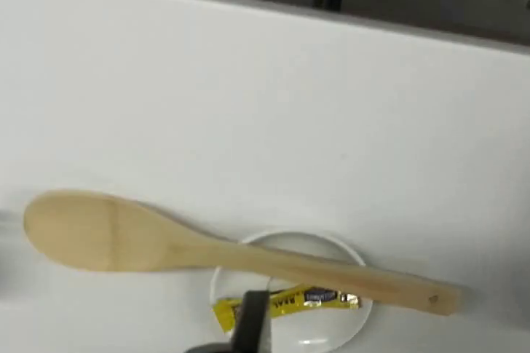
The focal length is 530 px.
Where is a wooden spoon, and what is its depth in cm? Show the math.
Position in the image: (97, 233)
Endpoints: (24, 221), (429, 279)
Size in pixels = sqrt((429 - 24)**2 + (279 - 221)**2) = 409 px
Actual size ~ 27.6 cm
Distance from the camera = focal length * actual size / size in pixels = 530 * 27.6 / 409 = 35.8 cm
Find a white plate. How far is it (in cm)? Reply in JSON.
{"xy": [310, 332], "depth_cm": 42.0}
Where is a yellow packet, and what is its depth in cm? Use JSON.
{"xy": [294, 300], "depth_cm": 39.5}
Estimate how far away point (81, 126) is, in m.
0.34
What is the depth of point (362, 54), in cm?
32.5
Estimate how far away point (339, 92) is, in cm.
33.6
